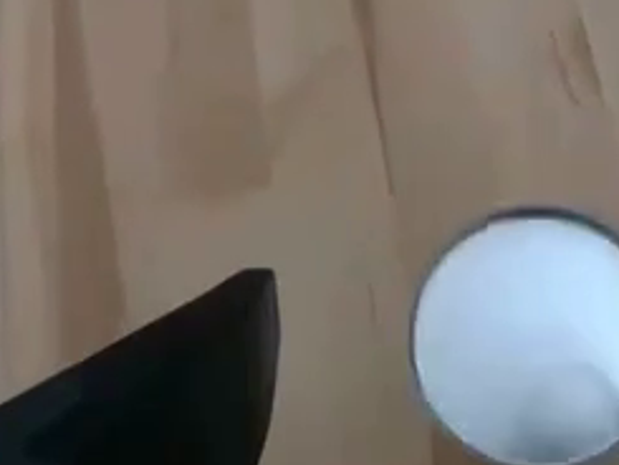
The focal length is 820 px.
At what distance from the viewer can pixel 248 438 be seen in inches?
3.81

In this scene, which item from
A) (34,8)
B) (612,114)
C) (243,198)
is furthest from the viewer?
(34,8)

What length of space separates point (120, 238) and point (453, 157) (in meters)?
0.138

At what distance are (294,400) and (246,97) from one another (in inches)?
5.03

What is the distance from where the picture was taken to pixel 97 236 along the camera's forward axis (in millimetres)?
351

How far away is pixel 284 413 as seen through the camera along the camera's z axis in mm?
311

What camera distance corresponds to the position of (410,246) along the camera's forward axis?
315 mm

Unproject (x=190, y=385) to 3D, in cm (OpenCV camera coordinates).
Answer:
(-1.0, 1.4, 7.9)

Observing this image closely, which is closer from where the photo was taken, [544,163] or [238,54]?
[544,163]

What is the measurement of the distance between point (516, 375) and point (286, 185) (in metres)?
0.160

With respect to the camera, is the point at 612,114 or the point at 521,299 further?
the point at 612,114

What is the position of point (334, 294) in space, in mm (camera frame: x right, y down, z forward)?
(11, 23, 318)

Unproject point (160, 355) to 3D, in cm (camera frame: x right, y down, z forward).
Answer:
(-1.4, 1.1, 8.2)

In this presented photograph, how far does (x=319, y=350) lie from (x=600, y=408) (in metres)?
0.140

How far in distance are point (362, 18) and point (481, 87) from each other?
0.202 feet

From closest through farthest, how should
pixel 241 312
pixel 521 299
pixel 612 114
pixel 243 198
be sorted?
pixel 241 312, pixel 521 299, pixel 612 114, pixel 243 198

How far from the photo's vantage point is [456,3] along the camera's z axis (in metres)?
0.339

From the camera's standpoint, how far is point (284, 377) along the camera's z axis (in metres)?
0.314

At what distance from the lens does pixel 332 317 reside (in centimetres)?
31.6

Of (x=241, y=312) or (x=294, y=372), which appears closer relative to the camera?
(x=241, y=312)

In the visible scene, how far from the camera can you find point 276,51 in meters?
0.355

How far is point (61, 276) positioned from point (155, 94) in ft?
0.276

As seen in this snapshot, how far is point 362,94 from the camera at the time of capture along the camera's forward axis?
339 millimetres
